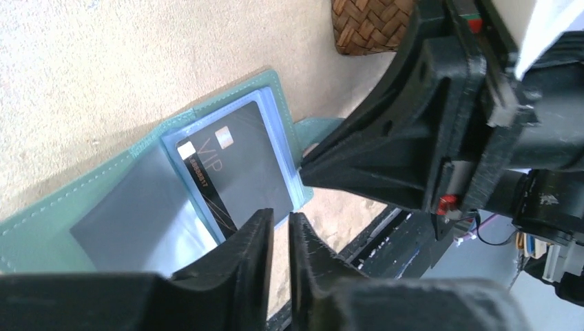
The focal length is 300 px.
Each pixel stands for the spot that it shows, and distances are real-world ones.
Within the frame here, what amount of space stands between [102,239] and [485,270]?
27.57 inches

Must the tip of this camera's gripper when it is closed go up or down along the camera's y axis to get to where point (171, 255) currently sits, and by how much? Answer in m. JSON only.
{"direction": "down", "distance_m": 0.028}

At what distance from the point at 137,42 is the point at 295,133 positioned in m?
0.109

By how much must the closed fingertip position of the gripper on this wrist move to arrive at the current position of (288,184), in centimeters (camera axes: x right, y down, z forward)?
(0.2, -1.2, 6.4)

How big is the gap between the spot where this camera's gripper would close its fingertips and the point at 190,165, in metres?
0.058

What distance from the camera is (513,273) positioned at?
790 mm

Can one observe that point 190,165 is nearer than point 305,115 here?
Yes

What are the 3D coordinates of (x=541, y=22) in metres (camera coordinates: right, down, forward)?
(0.080, -0.047, 0.096)

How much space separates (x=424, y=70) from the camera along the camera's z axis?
0.120 metres

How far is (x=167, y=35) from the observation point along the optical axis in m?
0.148

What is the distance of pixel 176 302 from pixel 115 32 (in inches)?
5.62

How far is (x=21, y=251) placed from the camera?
13.1cm

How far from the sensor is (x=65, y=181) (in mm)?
135

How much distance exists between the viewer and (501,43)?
0.107 metres

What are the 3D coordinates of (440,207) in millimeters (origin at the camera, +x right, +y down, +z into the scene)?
(80, 23, 165)

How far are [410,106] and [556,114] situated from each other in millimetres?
58

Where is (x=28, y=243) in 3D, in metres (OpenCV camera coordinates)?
(-0.120, 0.034, 0.132)

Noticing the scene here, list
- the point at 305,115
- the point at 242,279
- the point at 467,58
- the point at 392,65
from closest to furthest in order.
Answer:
the point at 242,279 < the point at 467,58 < the point at 392,65 < the point at 305,115

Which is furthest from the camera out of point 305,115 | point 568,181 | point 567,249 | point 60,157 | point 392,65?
point 567,249

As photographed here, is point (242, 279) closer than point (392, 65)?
Yes

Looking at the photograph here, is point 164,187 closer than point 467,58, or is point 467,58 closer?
point 467,58

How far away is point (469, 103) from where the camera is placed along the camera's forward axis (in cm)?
11.6

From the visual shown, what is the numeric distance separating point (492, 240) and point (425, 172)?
546mm

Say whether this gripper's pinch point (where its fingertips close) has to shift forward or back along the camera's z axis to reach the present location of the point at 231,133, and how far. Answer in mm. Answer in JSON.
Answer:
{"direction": "forward", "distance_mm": 26}

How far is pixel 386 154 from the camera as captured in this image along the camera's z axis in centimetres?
16.5

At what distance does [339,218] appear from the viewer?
0.273 metres

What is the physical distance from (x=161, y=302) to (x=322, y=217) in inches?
9.08
